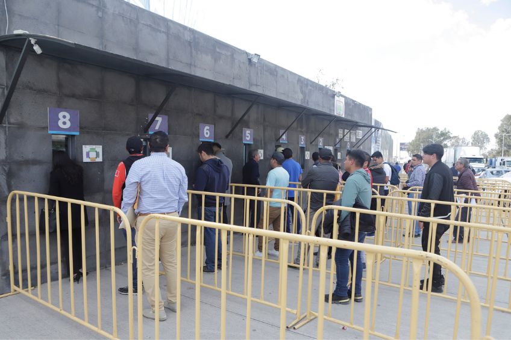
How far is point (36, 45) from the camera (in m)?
3.547
